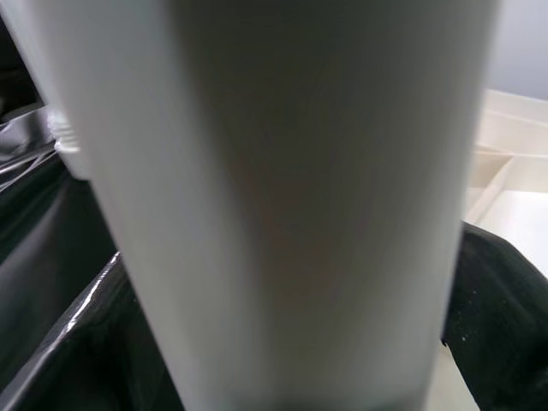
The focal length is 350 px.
Tell me how far into the scene the point at 467,316 sits, measured from the camera.
(A) 3.8 centimeters
(B) 6.8 centimeters
(C) 2.1 centimeters
B
How far is the point at 517,353 from me, looking through this camera?
(A) 3.2 centimeters
(B) 5.8 centimeters
B
How far are the point at 517,353 and the point at 27,367 from each other?
(A) 8.0 centimeters
(B) 3.7 centimeters
A
how far away is the point at 118,318 from the point at 119,58
(A) 4.3 centimeters
(B) 8.9 centimeters
(C) 18.5 centimeters
A
Taking 8 centimeters as the threshold, is the point at 515,272 beyond it from the camera?
(A) Yes
(B) No
B
Let me check the distance from the point at 515,272 to the point at 467,316. (in centimetres)
1.3 centimeters
